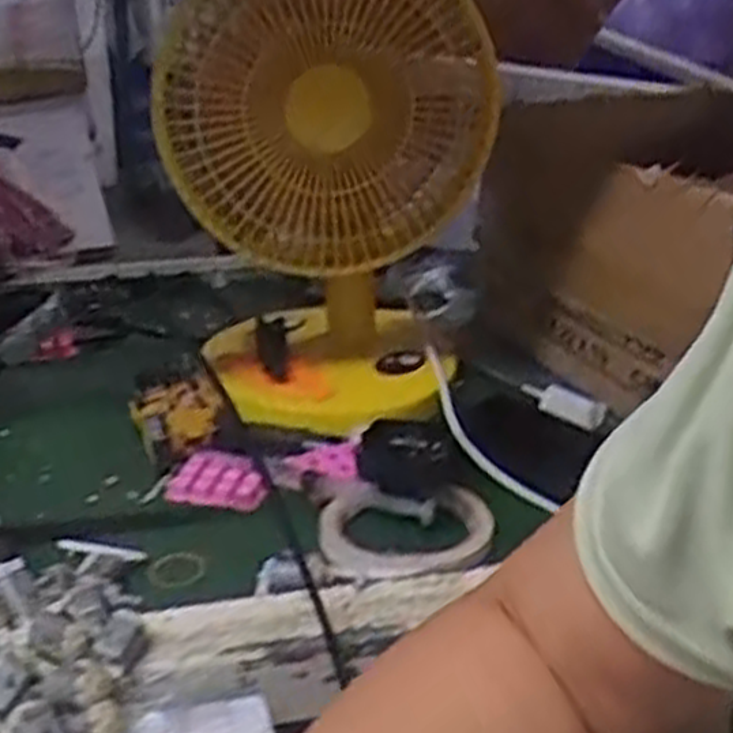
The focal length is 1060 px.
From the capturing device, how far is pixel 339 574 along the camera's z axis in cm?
57.0

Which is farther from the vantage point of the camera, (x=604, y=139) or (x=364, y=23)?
(x=604, y=139)

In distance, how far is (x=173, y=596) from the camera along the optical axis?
0.551 meters

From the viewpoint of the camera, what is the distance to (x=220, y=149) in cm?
64.8

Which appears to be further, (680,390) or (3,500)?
(3,500)

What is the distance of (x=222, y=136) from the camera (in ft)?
2.119

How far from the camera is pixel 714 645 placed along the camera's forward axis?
311 mm

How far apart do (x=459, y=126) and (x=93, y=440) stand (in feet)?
1.048

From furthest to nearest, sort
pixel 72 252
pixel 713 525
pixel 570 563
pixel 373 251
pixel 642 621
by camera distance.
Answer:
pixel 72 252 > pixel 373 251 > pixel 570 563 > pixel 642 621 > pixel 713 525

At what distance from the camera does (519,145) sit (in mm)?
858

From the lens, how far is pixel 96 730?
0.460m

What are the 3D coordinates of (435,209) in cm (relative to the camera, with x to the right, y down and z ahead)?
(4.6, -10.6, 71.3)

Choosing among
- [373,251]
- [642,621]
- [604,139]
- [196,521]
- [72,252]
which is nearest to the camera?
[642,621]

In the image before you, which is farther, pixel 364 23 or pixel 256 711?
pixel 364 23

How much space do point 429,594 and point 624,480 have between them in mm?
252

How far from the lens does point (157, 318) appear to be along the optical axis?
0.915 m

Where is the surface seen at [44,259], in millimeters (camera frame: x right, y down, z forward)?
(-311, -103, 1007)

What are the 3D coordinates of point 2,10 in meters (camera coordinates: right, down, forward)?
(-0.639, -0.625, 1.814)

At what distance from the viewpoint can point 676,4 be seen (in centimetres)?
182.4

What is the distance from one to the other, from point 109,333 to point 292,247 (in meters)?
0.259

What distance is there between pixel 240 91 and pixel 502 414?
299mm

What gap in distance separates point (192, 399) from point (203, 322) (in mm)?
179

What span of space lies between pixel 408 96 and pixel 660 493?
0.419 metres
